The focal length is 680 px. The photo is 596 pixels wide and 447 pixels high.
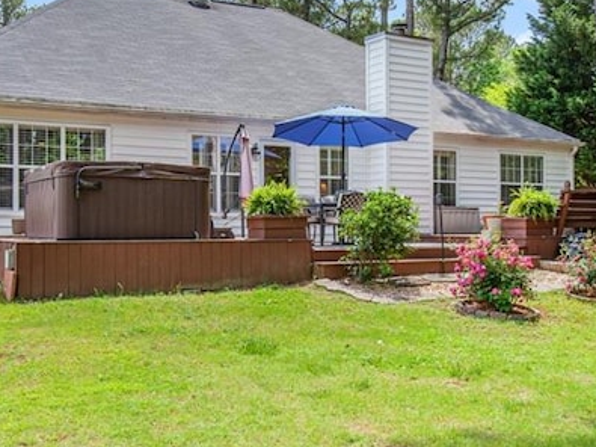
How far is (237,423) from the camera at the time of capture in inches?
135

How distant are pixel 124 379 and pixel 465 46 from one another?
2916cm

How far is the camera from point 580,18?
751 inches

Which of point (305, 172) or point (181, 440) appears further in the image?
point (305, 172)

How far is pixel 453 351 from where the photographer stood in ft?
17.1

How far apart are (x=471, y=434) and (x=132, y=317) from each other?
135 inches

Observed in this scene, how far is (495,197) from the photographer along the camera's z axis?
47.1ft

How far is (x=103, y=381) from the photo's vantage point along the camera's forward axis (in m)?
4.09

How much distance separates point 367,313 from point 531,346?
1.57m

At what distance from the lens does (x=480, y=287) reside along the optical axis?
677 centimetres

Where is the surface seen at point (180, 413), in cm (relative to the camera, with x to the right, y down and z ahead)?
(-63, 101, 356)

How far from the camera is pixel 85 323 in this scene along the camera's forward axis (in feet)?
18.3

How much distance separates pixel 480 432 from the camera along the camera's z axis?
3415 millimetres

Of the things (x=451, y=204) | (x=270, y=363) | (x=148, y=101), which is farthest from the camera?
(x=451, y=204)

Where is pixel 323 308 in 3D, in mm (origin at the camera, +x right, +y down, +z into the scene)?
(248, 836, 6619)

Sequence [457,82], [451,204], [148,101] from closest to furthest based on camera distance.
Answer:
[148,101]
[451,204]
[457,82]

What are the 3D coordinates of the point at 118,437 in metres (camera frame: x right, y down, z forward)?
(-0.86, 1.02, 3.15)

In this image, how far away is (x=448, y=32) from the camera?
24412 millimetres

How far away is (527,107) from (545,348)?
15.4 meters

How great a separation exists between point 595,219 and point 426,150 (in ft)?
12.3

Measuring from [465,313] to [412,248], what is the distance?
8.58 ft

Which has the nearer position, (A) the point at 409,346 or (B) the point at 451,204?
(A) the point at 409,346

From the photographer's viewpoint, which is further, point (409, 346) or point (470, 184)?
point (470, 184)
